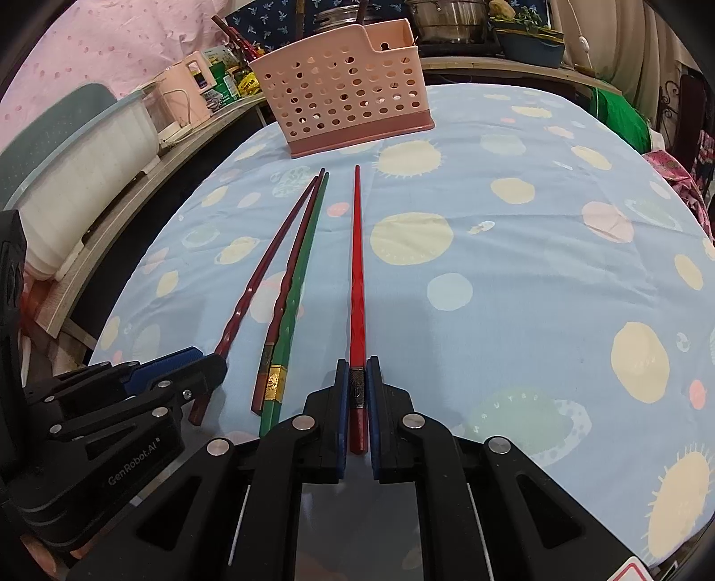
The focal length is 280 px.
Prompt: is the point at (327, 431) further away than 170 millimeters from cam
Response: nope

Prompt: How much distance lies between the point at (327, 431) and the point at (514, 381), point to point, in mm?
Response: 84

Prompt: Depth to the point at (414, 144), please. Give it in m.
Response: 0.25

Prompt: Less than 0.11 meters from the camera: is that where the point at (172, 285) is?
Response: nope

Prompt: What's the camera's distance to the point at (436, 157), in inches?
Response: 9

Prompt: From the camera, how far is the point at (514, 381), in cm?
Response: 10

